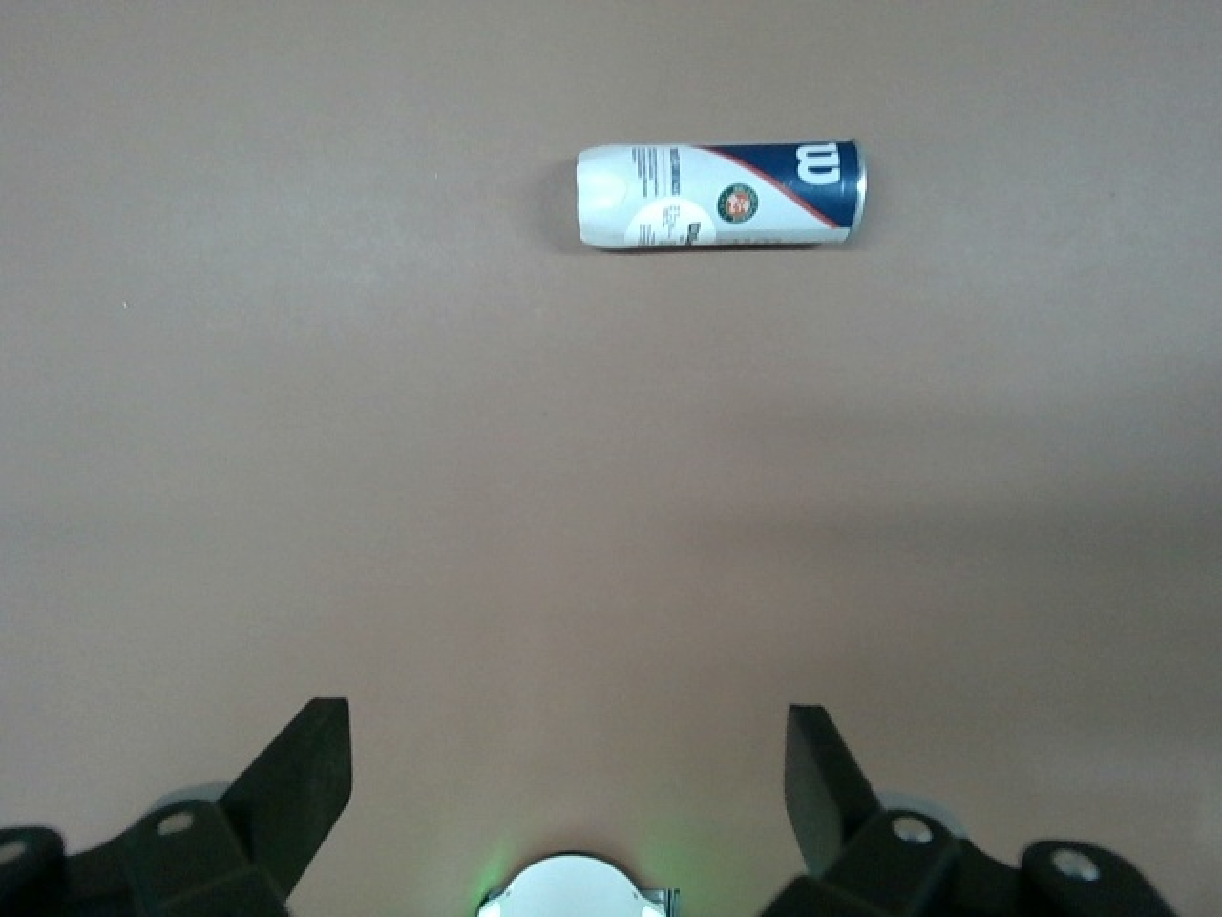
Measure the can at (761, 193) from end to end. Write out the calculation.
Actual span ~ 21.3 cm
Edge pixels: (577, 197), (865, 191)
Apparent span = sqrt((865 - 577)**2 + (197 - 191)**2) = 288 px
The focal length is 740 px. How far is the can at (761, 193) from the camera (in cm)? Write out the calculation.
Distance from the camera = focal length * actual span / apparent span = 740 * 21.3 / 288 = 54.7 cm
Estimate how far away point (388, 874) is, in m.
0.74
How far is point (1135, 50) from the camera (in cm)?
58.9
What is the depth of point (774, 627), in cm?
68.7
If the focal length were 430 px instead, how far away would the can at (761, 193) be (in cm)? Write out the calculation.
Distance from the camera = focal length * actual span / apparent span = 430 * 21.3 / 288 = 31.8 cm
